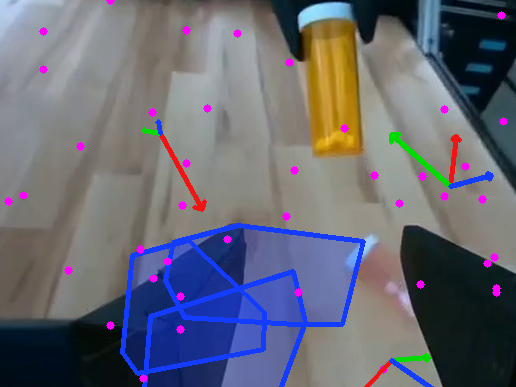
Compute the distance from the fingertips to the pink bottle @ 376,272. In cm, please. about 17.4 cm
